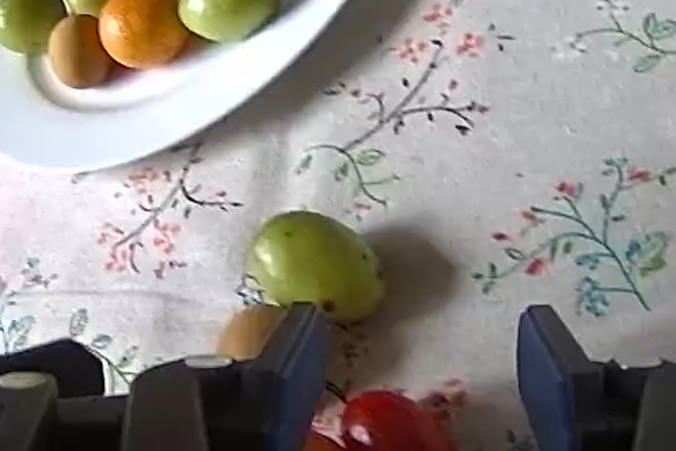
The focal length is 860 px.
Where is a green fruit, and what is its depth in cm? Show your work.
Pixel: (302, 255)
Opposite edges: (250, 245), (383, 284)
Apparent size = √((383 − 250)² + (284 − 245)²) = 139 px
Real size ≈ 3.7 cm
Distance from the camera = focal length × real size / apparent size = 860 × 3.7 / 139 = 22.9 cm
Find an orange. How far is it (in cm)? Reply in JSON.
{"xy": [142, 32], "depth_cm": 30.2}
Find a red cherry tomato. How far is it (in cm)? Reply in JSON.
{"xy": [398, 442], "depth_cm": 19.0}
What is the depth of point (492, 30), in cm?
27.9
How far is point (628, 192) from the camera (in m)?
0.226
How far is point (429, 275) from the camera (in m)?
0.234
